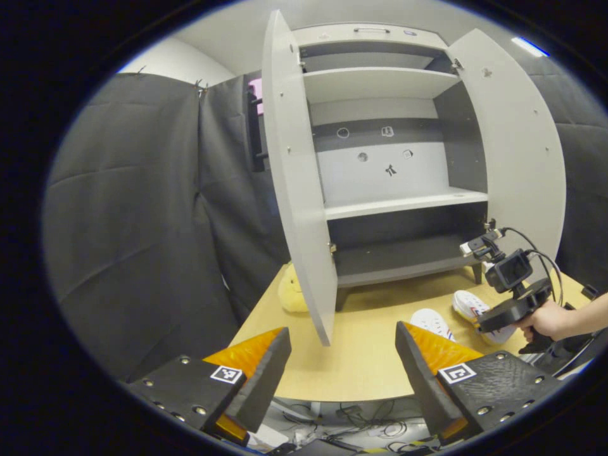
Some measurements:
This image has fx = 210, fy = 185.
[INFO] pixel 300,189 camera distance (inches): 11.1
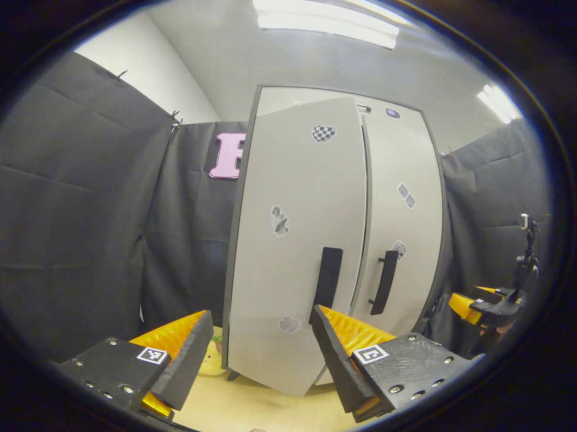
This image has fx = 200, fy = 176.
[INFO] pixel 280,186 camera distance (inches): 15.3
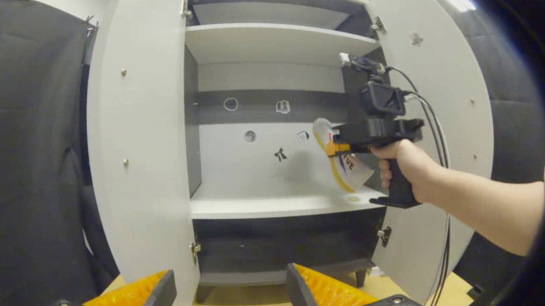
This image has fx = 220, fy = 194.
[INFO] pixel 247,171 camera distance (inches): 23.8
